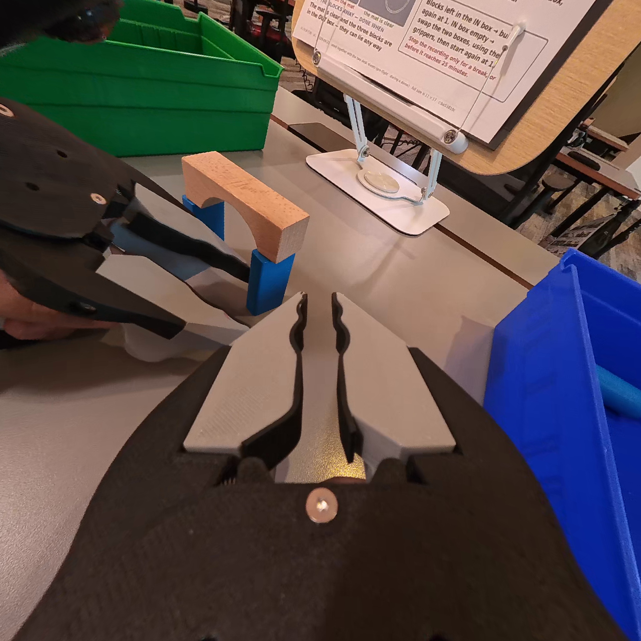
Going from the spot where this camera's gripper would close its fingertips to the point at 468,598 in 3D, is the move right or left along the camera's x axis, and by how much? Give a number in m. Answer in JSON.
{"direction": "right", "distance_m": 0.022}

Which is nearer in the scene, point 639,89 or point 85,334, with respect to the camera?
point 85,334

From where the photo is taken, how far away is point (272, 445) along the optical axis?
2.70 inches

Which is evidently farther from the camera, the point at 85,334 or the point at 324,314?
the point at 324,314

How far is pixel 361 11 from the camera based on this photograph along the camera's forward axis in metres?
0.292

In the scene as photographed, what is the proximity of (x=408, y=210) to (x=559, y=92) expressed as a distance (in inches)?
8.03

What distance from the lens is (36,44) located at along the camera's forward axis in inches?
8.34

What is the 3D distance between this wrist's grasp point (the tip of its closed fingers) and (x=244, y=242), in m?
0.163

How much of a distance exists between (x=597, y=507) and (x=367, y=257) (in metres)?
0.270

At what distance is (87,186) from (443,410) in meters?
0.169

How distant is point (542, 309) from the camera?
0.743 feet

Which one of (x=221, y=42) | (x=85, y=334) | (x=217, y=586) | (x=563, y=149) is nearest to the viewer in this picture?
(x=217, y=586)

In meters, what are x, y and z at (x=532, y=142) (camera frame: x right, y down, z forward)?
(0.198, -0.167, 0.252)

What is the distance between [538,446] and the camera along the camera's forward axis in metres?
0.149

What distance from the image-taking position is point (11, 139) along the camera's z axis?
105 mm

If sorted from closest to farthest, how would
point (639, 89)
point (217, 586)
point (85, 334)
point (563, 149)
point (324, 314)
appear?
point (217, 586) < point (85, 334) < point (324, 314) < point (563, 149) < point (639, 89)

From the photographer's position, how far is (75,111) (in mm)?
255

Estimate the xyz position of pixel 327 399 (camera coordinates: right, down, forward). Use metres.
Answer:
(0.005, 0.059, 0.202)

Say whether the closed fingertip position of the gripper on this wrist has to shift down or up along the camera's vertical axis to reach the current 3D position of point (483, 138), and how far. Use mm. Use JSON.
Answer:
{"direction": "up", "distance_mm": 164}

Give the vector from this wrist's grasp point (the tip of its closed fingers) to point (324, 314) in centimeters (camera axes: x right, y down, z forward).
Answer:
(0.4, 0.9, 9.9)

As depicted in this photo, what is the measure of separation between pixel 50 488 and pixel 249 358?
0.138m

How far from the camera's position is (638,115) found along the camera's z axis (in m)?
3.932

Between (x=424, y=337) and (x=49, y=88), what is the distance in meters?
0.406

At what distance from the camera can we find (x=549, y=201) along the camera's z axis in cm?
332.9

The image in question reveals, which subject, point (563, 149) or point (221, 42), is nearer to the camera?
point (221, 42)

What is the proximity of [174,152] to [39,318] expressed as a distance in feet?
0.981

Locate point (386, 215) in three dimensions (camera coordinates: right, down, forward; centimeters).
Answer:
(9.6, -15.3, 39.3)
